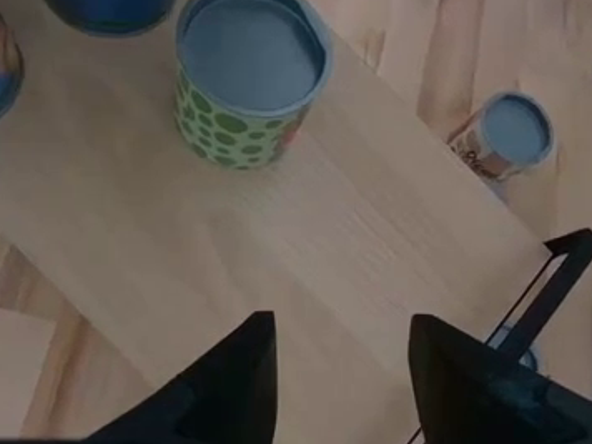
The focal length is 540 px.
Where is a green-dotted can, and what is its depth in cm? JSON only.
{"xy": [251, 37], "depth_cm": 22.4}
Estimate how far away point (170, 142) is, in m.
0.260
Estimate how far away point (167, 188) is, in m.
0.254
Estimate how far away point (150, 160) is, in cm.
25.6
